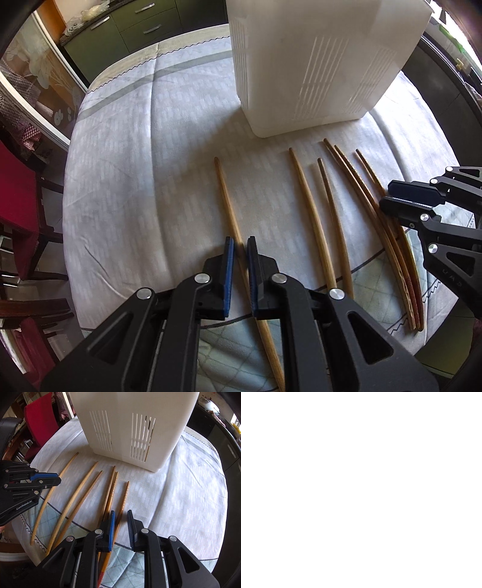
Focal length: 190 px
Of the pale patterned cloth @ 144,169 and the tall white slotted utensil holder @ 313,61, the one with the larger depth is the pale patterned cloth.
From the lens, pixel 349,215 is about 13.0 centimeters away.
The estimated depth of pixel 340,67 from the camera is 8.1 centimeters.
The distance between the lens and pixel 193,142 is 15.4 centimeters.
